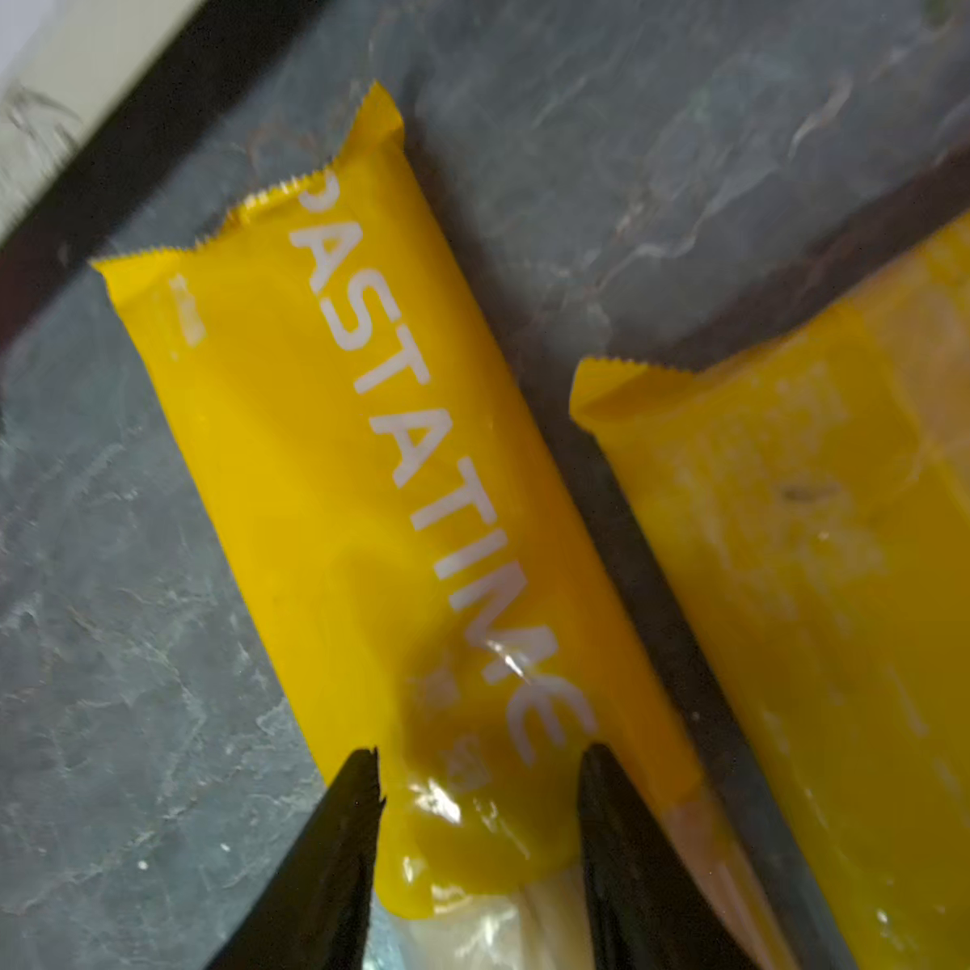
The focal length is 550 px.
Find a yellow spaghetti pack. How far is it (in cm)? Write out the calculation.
Position in the image: (375, 470)
Edges: (272, 668), (583, 524)
Size in pixels = √((583 − 272)² + (668 − 524)²) = 343 px
True size ≈ 7.3 cm
Distance from the camera = focal length × true size ÷ size in pixels = 550 × 7.3 ÷ 343 = 11.7 cm
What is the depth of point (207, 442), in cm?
12.2
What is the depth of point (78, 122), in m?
0.114
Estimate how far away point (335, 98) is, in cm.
15.3
